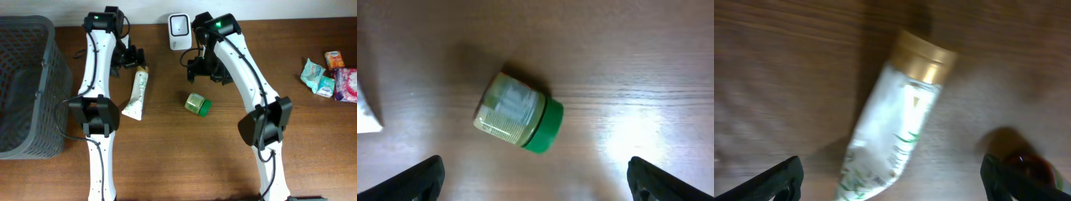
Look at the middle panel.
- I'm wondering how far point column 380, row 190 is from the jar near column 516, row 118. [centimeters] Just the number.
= 13.0
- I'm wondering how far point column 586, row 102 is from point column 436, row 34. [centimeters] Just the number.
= 19.9
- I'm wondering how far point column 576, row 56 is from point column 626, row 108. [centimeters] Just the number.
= 10.0
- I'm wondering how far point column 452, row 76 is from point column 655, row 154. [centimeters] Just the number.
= 31.3
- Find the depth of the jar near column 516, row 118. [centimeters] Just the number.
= 18.6
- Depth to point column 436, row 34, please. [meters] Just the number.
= 0.205
